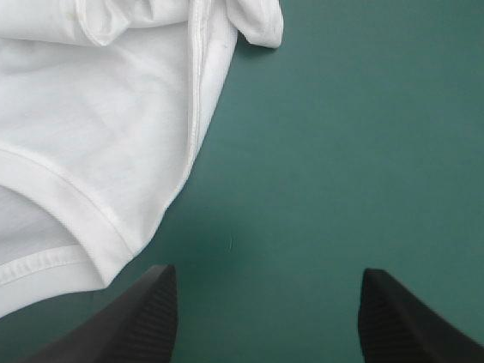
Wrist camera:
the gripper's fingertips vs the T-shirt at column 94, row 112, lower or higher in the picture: lower
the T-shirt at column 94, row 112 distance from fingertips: 18 centimeters
